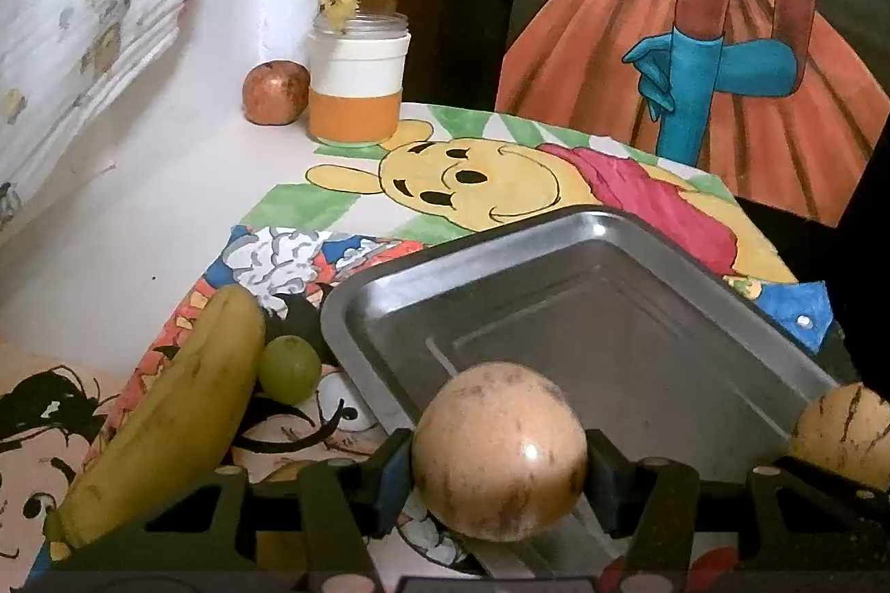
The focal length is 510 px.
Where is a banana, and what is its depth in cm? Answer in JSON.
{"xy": [178, 434], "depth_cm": 13.3}
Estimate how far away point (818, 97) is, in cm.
56.7
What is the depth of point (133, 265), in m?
0.228
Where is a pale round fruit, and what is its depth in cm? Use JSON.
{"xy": [498, 443], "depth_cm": 12.1}
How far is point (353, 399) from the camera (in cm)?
19.2
